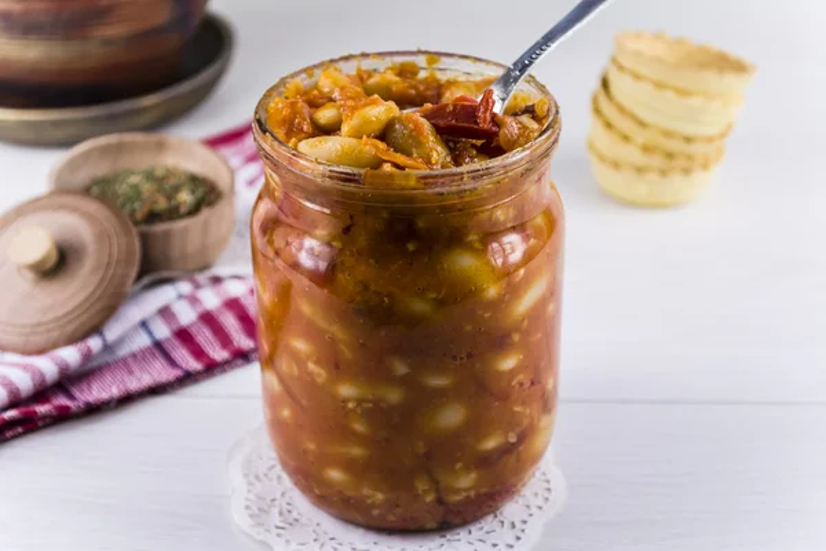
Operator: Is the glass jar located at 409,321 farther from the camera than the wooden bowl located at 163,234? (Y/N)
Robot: N
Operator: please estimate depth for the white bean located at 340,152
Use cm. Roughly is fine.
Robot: 45 centimeters
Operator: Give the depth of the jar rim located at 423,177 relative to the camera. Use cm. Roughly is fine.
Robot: 44 centimeters
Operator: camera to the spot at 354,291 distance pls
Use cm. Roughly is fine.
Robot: 45 centimeters
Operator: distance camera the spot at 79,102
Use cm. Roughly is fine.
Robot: 74 centimeters
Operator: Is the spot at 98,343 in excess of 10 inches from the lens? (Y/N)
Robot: Y
